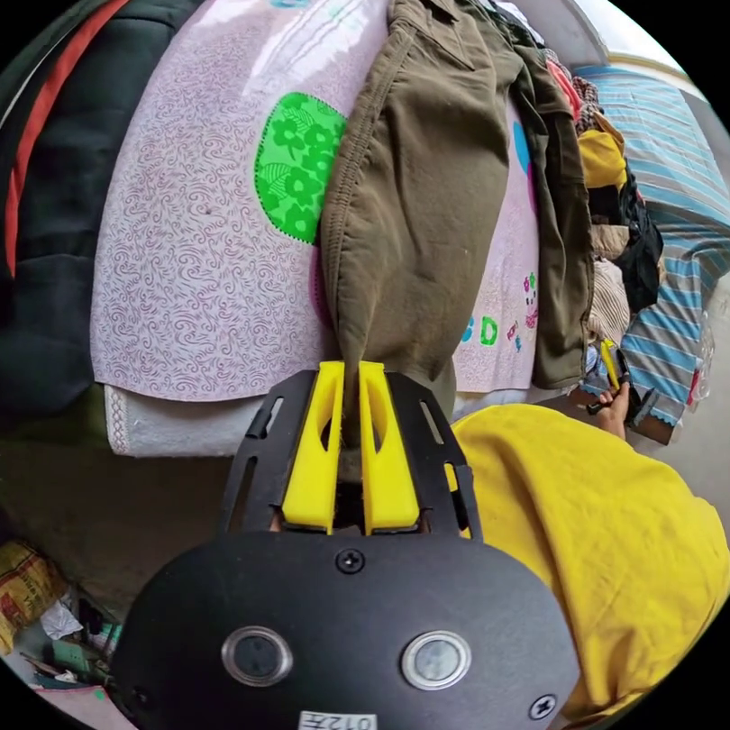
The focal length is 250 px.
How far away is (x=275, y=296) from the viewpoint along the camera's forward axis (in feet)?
0.54

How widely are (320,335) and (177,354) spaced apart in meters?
0.11

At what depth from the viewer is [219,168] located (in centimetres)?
11.8

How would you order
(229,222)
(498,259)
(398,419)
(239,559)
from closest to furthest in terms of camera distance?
(239,559), (398,419), (229,222), (498,259)

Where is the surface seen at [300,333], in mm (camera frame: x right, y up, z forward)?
(-49, 25, 186)

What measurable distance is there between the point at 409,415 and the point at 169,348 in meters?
0.15

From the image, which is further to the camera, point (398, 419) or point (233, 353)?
point (233, 353)

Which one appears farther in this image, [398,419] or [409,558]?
[398,419]

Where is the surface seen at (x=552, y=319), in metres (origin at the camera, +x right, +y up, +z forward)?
(0.440, 0.107, 0.499)

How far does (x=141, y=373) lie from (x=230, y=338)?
6.7 cm

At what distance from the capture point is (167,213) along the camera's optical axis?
110 mm

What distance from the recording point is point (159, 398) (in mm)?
144

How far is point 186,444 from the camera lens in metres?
0.17

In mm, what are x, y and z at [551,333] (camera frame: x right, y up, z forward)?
(447, 76, 514)

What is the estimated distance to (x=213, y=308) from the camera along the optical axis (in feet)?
0.46

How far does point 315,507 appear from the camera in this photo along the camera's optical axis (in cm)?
6.2

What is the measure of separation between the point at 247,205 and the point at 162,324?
0.10 metres

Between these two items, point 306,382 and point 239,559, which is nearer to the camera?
point 239,559

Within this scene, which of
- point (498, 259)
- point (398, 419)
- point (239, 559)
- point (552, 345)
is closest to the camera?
point (239, 559)

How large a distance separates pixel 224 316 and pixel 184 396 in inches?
2.37

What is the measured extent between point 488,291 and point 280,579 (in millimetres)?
400

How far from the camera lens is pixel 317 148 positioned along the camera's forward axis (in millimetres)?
152

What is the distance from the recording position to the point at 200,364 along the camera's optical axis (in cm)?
14.3
